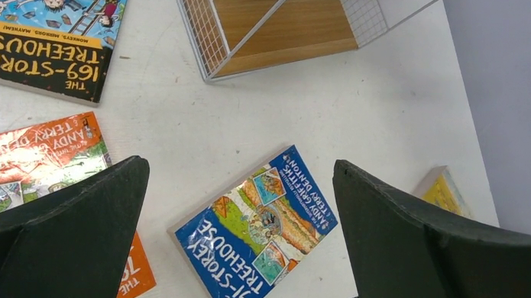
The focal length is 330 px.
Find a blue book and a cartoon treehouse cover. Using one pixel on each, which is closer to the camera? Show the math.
Blue book: pixel (253, 233), depth ≈ 40.1 cm
Cartoon treehouse cover: pixel (41, 36), depth ≈ 34.7 cm
Depths: 34.7 < 40.1
Closer: cartoon treehouse cover
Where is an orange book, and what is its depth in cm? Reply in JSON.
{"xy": [10, 167], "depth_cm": 30.5}
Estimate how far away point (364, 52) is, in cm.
60.1
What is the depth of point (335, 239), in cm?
48.3
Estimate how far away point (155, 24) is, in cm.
43.2
